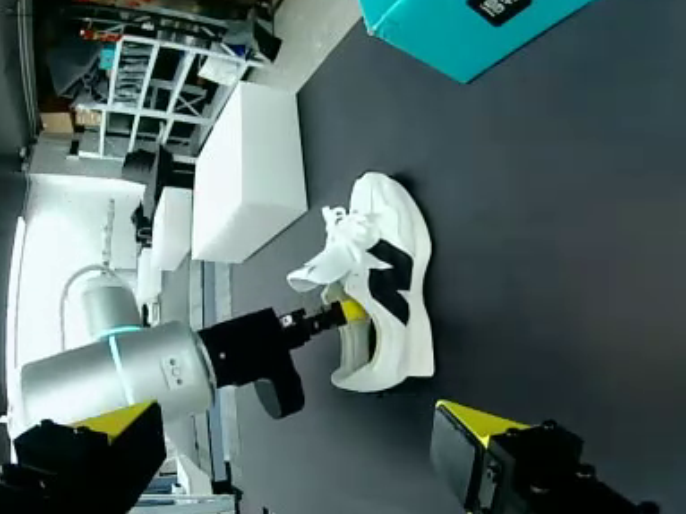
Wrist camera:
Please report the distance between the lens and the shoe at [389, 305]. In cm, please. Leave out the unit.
42.9
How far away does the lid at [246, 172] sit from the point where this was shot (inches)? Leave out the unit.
26.6
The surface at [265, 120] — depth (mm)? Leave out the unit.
742
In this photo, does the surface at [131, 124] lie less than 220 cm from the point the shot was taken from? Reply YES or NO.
NO.
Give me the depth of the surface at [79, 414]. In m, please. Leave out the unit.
0.234
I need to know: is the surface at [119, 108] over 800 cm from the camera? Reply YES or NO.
NO.
